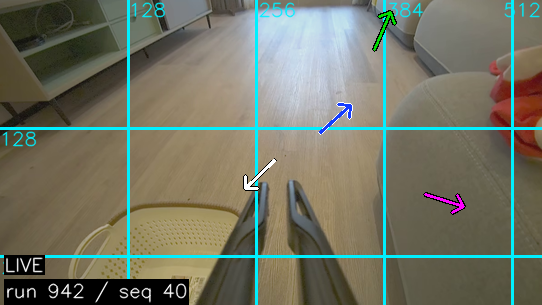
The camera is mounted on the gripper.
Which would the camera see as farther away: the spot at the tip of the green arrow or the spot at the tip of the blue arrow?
The spot at the tip of the green arrow
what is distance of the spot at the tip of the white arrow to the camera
711mm
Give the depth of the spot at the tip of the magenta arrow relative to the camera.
253mm
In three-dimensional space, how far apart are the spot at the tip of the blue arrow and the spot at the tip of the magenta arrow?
850mm
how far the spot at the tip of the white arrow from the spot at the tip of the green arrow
2047mm
